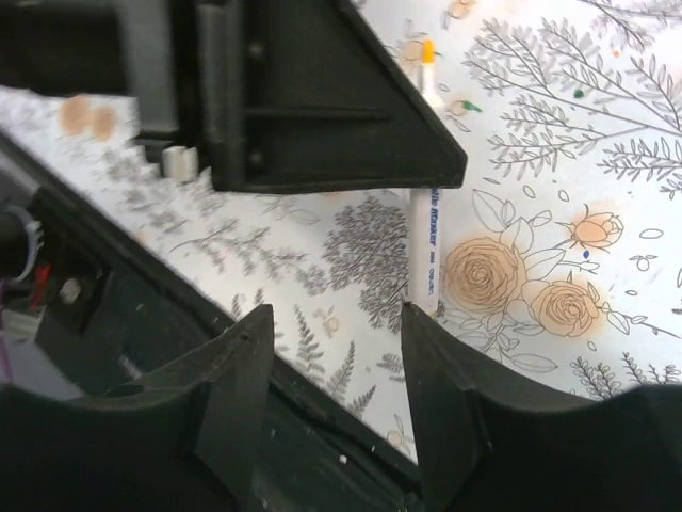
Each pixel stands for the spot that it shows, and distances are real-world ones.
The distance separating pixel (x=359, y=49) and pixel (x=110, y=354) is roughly 321 millimeters.
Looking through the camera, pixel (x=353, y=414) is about 246 millimeters away.
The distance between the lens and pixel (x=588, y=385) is 195 millimeters.
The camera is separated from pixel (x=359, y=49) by 125 millimeters.
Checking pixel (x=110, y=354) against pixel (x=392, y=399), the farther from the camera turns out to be pixel (x=110, y=354).
